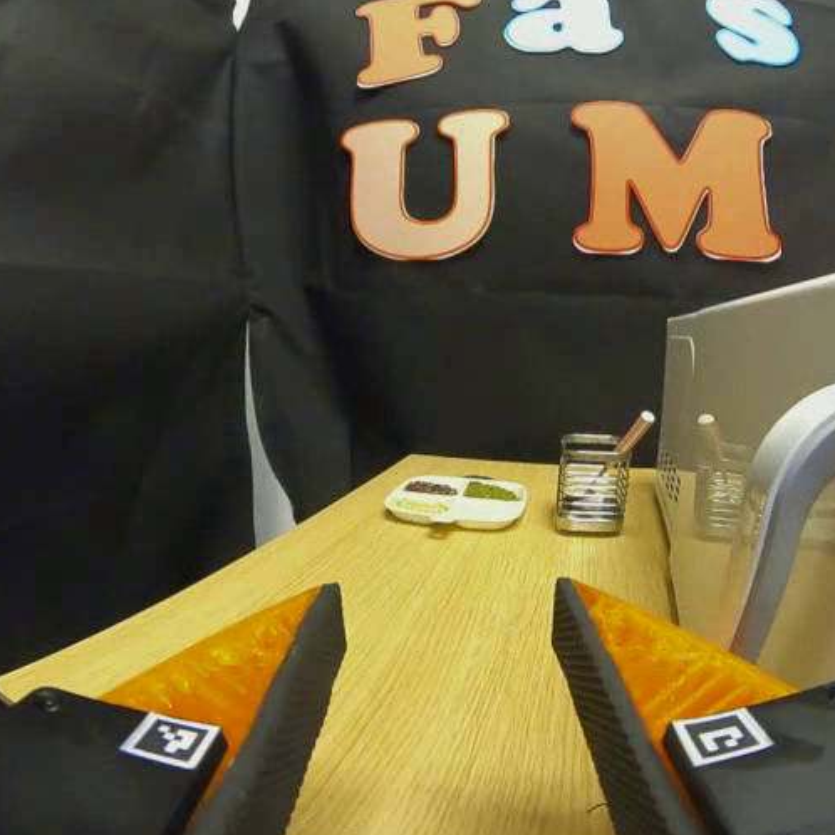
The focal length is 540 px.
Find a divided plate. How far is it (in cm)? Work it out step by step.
Pixel: (455, 500)
Edge pixels: (384, 499), (527, 505)
Size in pixels = √((527 − 384)² + (505 − 499)²) = 143 px
Physical size ≈ 17.1 cm
Distance from the camera = focal length × physical size ÷ size in pixels = 540 × 17.1 ÷ 143 = 64.6 cm
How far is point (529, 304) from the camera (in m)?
0.915
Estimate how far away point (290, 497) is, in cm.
110.4
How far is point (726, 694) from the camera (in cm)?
7.6
